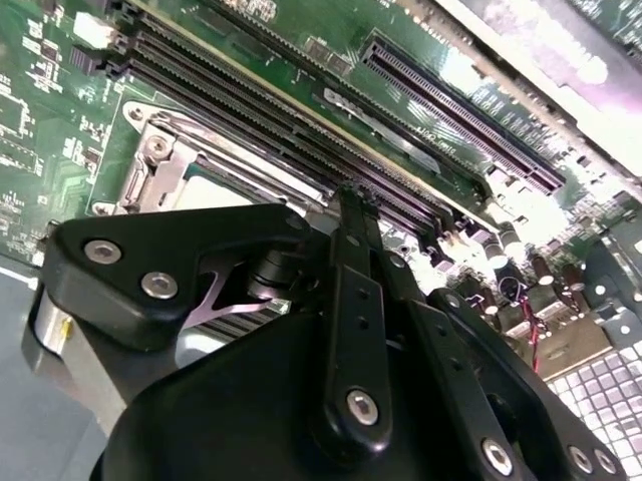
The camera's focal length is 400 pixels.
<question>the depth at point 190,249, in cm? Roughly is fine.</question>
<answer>8</answer>
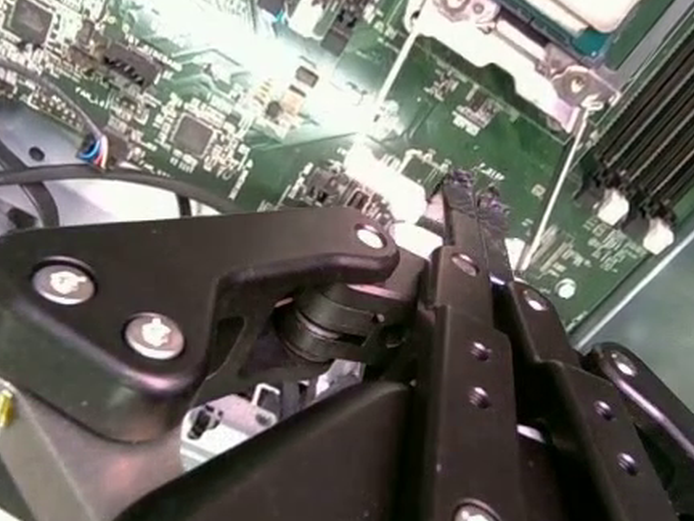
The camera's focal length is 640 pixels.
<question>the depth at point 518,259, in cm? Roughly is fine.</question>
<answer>24</answer>
